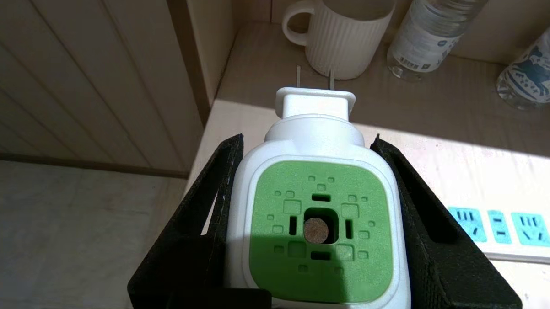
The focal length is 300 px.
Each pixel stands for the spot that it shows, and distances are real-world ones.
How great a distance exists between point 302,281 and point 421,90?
38.5 centimetres

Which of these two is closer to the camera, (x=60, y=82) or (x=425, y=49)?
(x=425, y=49)

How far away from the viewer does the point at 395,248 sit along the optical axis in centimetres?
8.2

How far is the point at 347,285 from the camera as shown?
0.251 feet

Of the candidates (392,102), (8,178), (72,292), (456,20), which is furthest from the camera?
(8,178)

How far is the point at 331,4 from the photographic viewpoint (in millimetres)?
336

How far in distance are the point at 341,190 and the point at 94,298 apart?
3.557ft

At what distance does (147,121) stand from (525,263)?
31.70 inches

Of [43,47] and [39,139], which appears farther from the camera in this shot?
[39,139]

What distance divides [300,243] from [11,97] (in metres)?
0.973

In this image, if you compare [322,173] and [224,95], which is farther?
[224,95]

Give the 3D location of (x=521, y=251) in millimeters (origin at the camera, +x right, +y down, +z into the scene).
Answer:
(238, 94, 279)

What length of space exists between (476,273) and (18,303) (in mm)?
1233

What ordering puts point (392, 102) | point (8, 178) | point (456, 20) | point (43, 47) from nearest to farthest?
point (456, 20), point (392, 102), point (43, 47), point (8, 178)

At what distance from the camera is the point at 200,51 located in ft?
0.946

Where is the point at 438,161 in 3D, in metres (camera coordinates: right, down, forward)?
(0.190, 0.008, 0.343)

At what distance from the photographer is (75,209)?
3.406 feet

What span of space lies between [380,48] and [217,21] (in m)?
0.232

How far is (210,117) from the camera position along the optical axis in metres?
0.356

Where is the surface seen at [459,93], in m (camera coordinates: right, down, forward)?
(0.246, -0.082, 0.392)

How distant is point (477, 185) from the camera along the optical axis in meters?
0.330

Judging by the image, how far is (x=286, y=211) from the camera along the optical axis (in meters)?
0.086

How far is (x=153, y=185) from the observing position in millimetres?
1087
